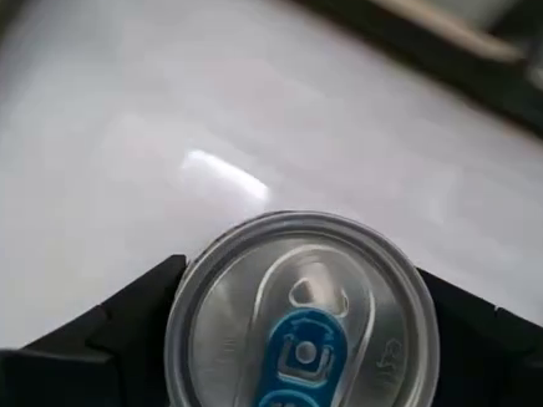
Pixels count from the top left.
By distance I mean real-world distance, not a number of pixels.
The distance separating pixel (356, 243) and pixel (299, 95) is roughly 8in.
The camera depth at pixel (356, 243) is 3in.
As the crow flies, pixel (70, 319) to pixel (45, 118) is 5in.
